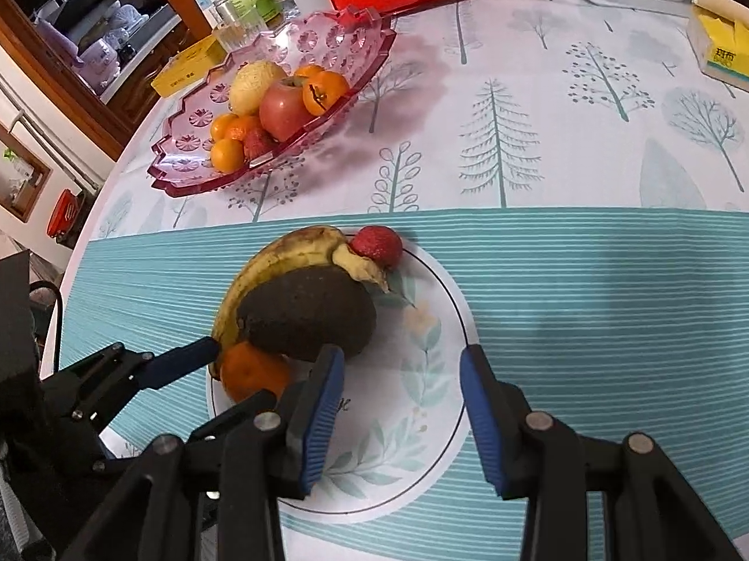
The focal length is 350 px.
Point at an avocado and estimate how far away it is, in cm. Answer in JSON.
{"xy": [308, 308], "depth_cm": 17.6}
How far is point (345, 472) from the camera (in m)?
0.182
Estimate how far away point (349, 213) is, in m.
0.265
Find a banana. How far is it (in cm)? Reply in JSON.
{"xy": [311, 246], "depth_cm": 21.5}
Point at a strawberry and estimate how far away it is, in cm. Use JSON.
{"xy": [378, 243], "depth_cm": 21.1}
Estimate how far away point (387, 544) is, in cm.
15.6
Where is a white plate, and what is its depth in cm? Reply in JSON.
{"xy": [401, 420], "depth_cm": 18.9}
